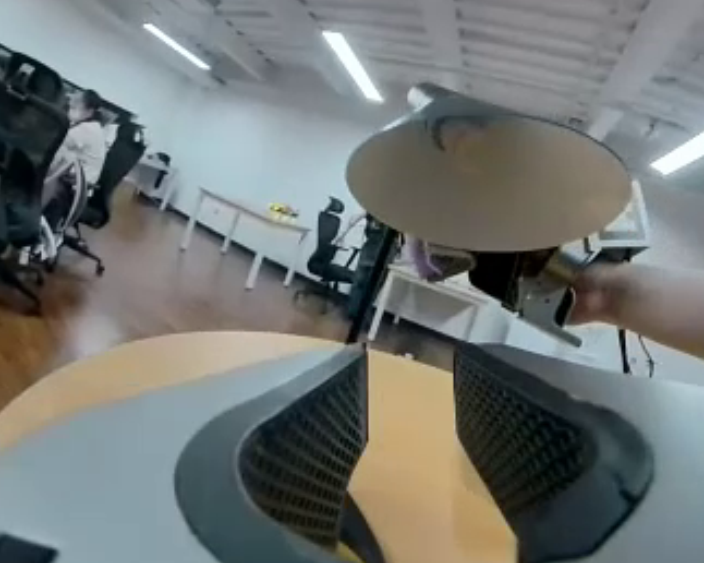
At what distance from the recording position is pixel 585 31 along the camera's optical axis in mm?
1558

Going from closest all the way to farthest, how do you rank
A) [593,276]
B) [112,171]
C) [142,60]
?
[593,276], [112,171], [142,60]

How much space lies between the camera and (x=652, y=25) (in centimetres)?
101.6

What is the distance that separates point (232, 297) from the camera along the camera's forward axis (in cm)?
292.7

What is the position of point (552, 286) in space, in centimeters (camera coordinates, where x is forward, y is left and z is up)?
(25.4, -16.7, -1.3)

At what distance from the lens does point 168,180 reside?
4.865 meters

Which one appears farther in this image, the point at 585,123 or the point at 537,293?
the point at 585,123

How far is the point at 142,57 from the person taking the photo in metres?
3.933

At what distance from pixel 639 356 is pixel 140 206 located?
6502mm

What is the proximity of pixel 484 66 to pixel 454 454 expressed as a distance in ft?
10.927

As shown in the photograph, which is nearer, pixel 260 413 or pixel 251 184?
pixel 260 413

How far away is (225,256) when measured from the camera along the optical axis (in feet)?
13.320

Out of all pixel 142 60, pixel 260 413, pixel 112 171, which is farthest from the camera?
pixel 142 60

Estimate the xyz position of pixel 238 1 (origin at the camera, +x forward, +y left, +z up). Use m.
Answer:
(2.812, 1.459, 3.005)

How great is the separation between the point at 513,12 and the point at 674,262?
321.0 centimetres

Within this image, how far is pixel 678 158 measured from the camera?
1749mm

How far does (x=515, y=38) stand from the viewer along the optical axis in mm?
1988

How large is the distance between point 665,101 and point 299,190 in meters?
4.240

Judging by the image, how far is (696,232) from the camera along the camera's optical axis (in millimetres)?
2501

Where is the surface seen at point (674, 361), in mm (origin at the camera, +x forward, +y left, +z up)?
(2726, -3392, -1174)

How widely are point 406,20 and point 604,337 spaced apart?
3709 millimetres

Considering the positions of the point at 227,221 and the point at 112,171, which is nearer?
the point at 112,171

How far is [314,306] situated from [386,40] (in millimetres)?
2900
